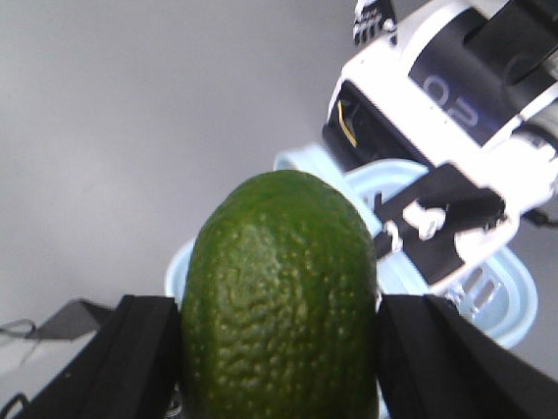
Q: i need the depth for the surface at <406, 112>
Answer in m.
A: 0.999 metres
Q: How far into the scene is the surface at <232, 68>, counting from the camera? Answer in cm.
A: 137.4 centimetres
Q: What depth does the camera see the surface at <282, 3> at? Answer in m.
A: 1.457 metres
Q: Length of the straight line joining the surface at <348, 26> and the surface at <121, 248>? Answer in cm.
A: 90.3 centimetres
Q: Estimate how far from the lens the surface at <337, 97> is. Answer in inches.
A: 43.8 inches
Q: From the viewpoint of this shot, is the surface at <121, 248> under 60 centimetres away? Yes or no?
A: No
